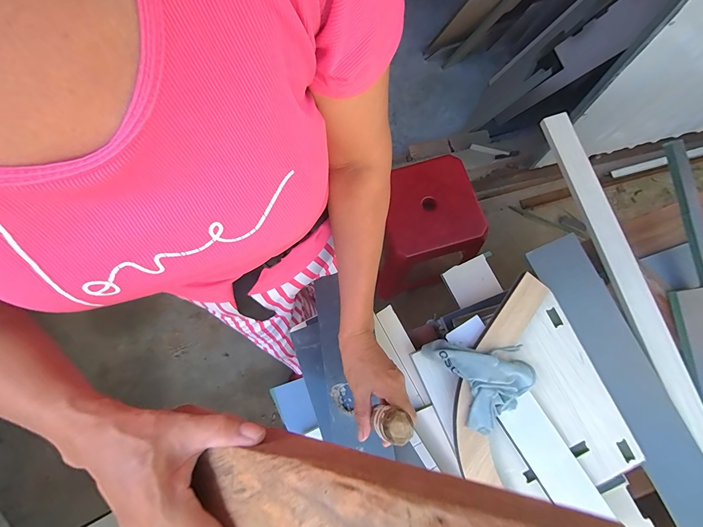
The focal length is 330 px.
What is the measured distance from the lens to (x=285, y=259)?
382 millimetres

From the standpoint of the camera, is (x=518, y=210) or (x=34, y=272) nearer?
(x=34, y=272)

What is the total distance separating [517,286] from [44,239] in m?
0.60

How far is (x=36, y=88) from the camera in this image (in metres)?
0.13

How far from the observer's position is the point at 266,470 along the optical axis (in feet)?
0.63

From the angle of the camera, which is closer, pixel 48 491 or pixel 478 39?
pixel 48 491

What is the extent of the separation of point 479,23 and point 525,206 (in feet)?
2.76

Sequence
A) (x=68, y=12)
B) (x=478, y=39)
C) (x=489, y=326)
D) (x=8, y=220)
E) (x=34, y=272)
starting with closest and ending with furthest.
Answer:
(x=68, y=12) → (x=8, y=220) → (x=34, y=272) → (x=489, y=326) → (x=478, y=39)

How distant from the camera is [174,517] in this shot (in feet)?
0.61

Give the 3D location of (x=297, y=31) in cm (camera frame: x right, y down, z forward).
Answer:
(-2.7, -11.4, 16.3)

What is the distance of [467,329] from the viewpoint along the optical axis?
1.864ft

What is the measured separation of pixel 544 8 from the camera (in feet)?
4.34

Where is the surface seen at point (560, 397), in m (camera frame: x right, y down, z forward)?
(0.358, 0.229, 0.565)

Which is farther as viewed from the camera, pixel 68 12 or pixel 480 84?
pixel 480 84

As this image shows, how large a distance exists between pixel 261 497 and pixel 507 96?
173.0cm

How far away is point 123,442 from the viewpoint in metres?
0.21

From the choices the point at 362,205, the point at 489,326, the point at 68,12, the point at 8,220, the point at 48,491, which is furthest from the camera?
the point at 48,491

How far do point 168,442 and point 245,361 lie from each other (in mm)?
1104

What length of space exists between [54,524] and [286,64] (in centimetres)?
163.2

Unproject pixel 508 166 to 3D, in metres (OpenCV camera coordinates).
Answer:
(0.634, -0.391, 1.332)

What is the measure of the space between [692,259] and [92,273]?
3.108 feet

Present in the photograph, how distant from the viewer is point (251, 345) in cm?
125.8

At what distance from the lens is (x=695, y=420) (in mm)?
588
